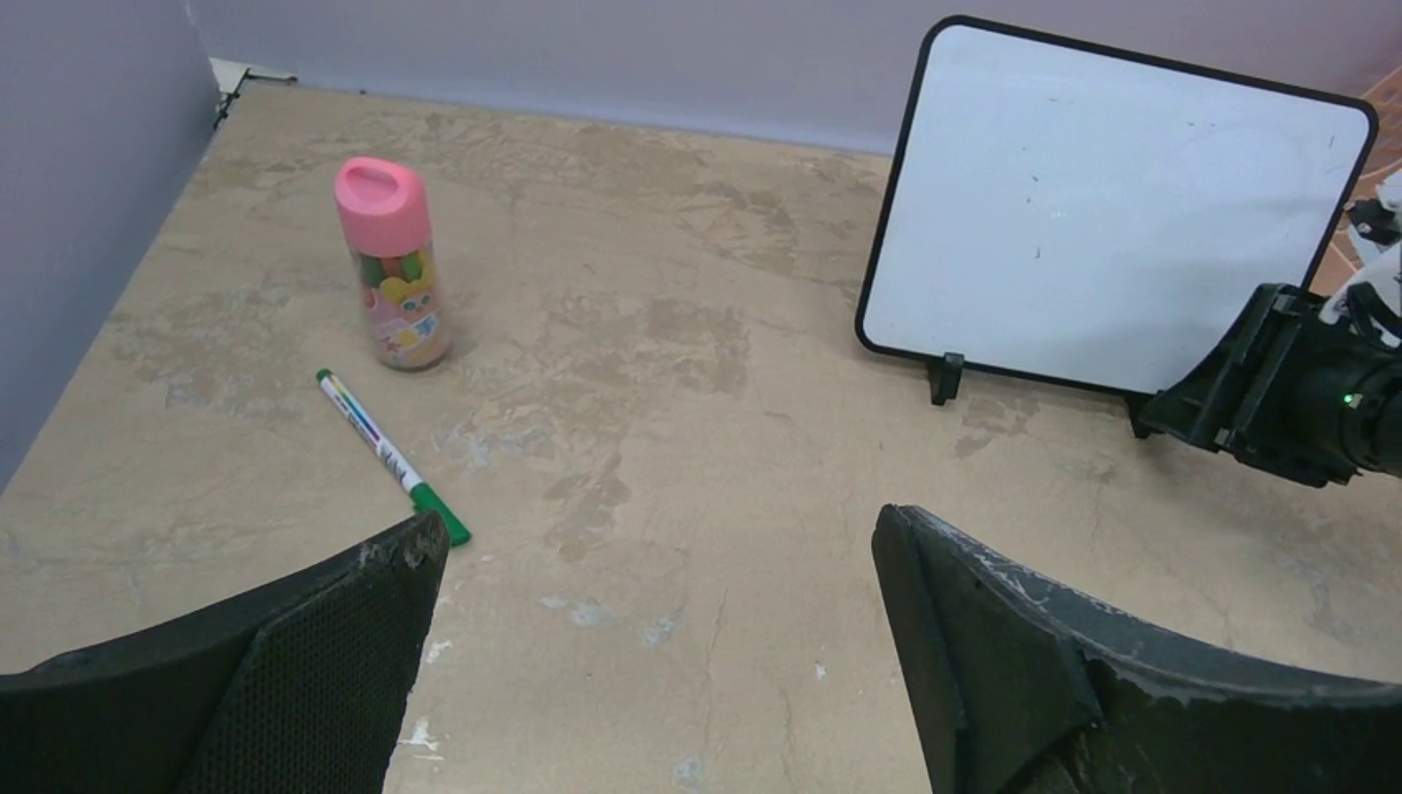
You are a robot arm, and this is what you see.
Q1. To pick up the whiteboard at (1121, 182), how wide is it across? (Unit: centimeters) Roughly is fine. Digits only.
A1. 21

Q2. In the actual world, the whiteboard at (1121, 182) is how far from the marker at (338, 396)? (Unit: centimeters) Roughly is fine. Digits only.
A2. 50

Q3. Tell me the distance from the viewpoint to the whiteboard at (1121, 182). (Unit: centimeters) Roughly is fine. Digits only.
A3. 45

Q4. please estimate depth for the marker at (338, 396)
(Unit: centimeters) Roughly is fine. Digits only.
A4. 40

